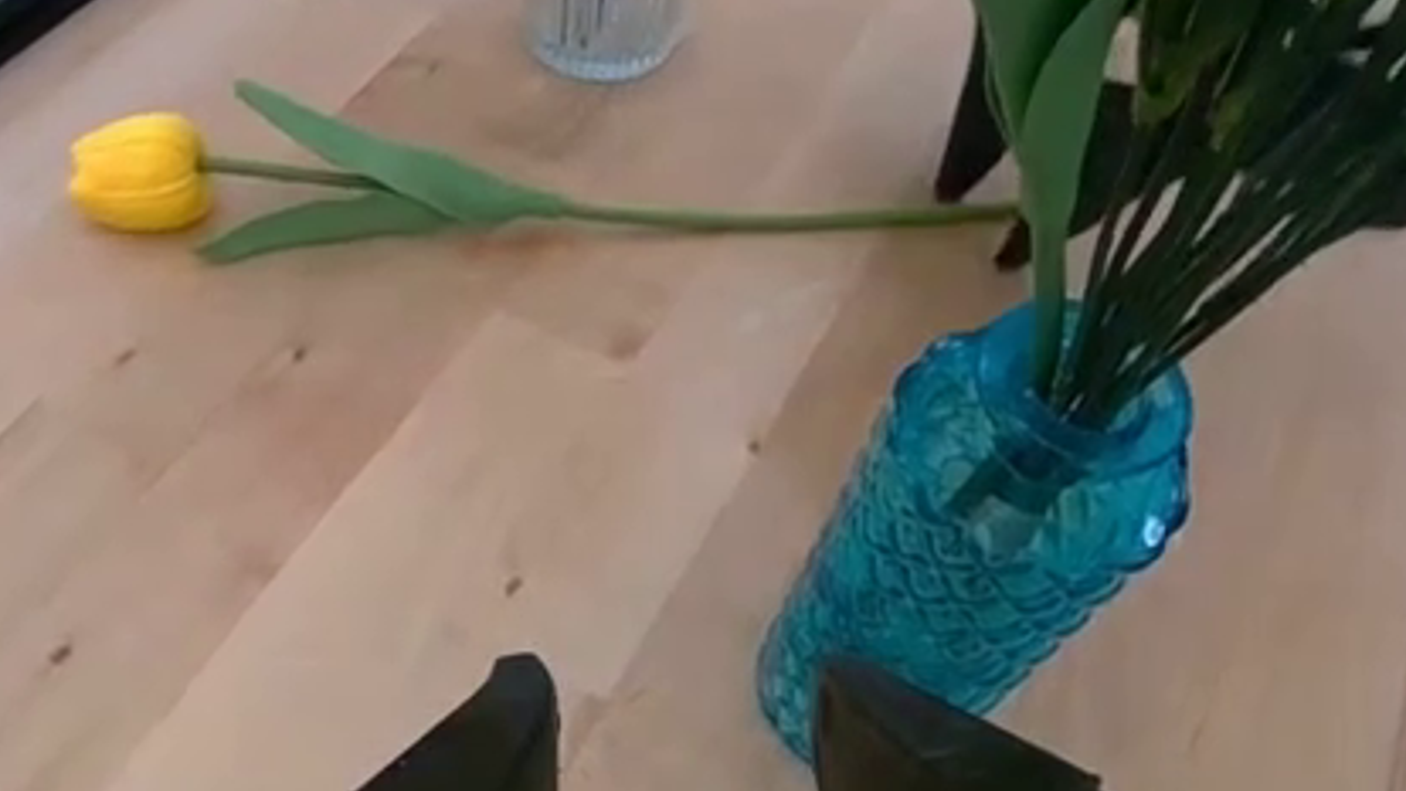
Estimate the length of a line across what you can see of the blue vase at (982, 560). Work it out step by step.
Actual span ~ 5.1 cm
Edges: (843, 490), (1091, 616)
Span in pixels = sqrt((1091 - 843)**2 + (616 - 490)**2) = 278 px
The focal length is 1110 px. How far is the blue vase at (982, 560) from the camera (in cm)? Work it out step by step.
Depth = focal length * actual span / span in pixels = 1110 * 5.1 / 278 = 20.4 cm
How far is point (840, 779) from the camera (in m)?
0.10
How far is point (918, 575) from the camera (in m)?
0.20
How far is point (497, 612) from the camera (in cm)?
29.8
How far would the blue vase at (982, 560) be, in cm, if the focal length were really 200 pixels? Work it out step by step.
Depth = focal length * actual span / span in pixels = 200 * 5.1 / 278 = 3.7 cm
